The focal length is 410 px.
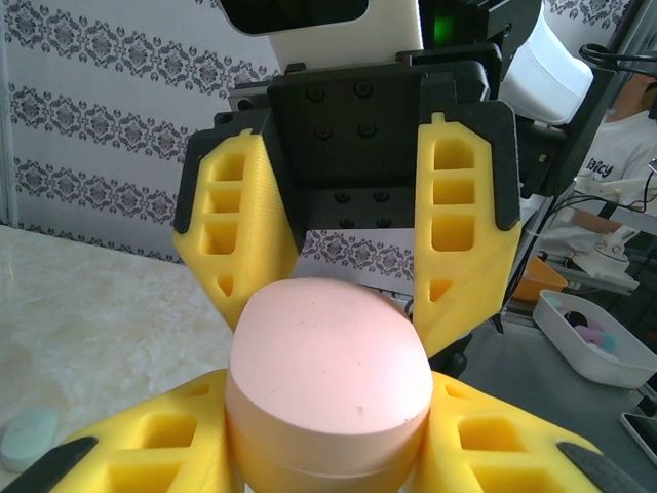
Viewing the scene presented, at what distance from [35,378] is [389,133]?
1.703 ft

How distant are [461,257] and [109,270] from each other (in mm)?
711

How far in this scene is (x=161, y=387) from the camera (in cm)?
50.2

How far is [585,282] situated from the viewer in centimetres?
124.5

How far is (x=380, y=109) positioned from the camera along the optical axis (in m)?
0.137

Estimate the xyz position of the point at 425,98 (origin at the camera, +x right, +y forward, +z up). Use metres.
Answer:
(0.031, 0.119, 0.045)

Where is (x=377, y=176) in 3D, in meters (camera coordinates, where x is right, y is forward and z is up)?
(0.022, 0.159, 0.029)

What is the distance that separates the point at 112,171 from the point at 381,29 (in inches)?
29.84

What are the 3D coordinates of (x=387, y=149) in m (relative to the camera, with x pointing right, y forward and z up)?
(0.024, 0.149, 0.037)

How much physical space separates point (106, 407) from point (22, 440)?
0.088 m

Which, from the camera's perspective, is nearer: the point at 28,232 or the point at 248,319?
the point at 248,319

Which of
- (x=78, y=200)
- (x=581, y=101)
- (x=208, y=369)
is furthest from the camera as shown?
(x=78, y=200)

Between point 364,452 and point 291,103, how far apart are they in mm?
113

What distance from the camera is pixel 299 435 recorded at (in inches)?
2.56

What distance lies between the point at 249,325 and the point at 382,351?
0.029 m

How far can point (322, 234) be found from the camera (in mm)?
817

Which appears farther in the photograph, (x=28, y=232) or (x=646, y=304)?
(x=646, y=304)

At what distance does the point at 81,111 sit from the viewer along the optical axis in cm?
71.3

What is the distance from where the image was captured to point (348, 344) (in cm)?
8.3

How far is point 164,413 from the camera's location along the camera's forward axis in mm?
75

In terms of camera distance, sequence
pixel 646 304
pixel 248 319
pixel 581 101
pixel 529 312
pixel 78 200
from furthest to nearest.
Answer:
1. pixel 646 304
2. pixel 529 312
3. pixel 78 200
4. pixel 581 101
5. pixel 248 319

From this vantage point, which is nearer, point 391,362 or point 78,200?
point 391,362

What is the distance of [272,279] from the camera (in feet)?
0.433
